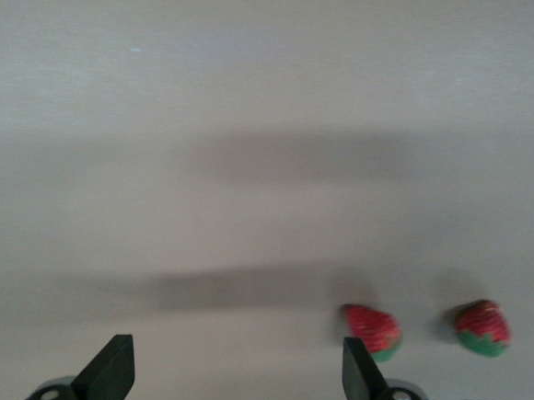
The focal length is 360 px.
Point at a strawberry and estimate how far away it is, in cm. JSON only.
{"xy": [482, 332], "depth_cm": 23.1}
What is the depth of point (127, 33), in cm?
18.4
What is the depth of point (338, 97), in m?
0.202
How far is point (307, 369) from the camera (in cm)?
25.5
